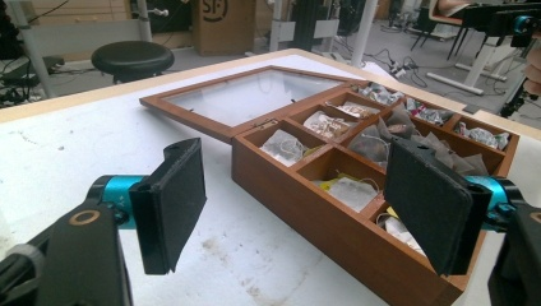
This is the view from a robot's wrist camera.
Please tell me the depth of the surface at (400,56) as seen from the camera. (Unit: centimeters)
=> The surface at (400,56) sits 303.3 cm from the camera.
Is the surface at (439,182) less than 10 cm away from where the picture was taken?
=> yes
what is distance between the surface at (357,225) and the surface at (311,83)
(Unit: centimeters)
=> The straight-line distance between the surface at (357,225) and the surface at (311,83) is 29.8 cm.
Please compare the surface at (311,83) and the surface at (149,260) and say which is nearer to the camera.
=> Of the surface at (311,83) and the surface at (149,260), the camera is closer to the surface at (149,260).
What is the distance between the surface at (439,182) and the surface at (310,47), measured point to point? (Unit: centimeters)
=> A straight line from the surface at (439,182) to the surface at (310,47) would be 155.8 cm long.
